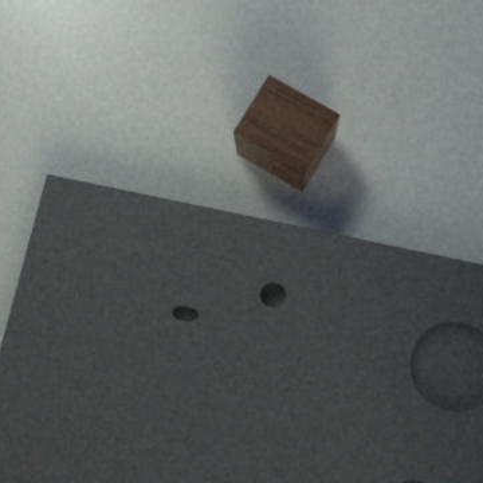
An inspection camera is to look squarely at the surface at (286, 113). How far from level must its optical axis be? 90°
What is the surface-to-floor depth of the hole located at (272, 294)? 0.005 m
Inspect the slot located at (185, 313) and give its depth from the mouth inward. 0.004 m
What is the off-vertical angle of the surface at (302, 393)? 90°
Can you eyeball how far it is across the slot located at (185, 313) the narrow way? 0.005 m
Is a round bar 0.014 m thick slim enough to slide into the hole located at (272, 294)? no
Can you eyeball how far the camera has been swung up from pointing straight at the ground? 11°
